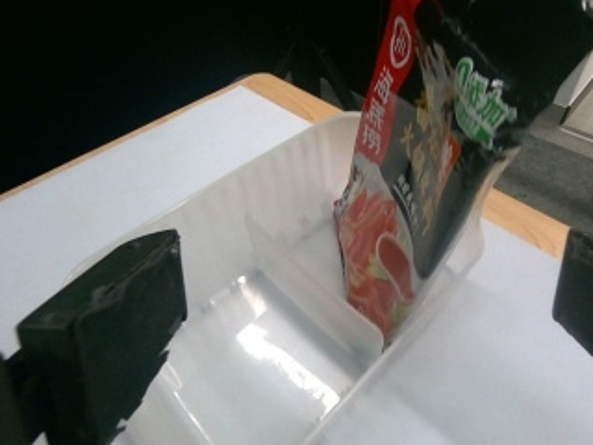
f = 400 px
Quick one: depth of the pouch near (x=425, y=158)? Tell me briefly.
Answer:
Estimated at 19.8 cm.
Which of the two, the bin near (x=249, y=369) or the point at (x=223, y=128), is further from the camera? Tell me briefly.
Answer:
I'd go with the point at (x=223, y=128).
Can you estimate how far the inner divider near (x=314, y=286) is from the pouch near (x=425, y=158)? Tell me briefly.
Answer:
Somewhere around 10.4 cm.
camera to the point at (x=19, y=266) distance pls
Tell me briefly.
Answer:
That's 35.7 cm.
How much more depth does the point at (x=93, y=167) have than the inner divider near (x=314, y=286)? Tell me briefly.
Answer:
The point at (x=93, y=167) is 19.0 cm farther back.
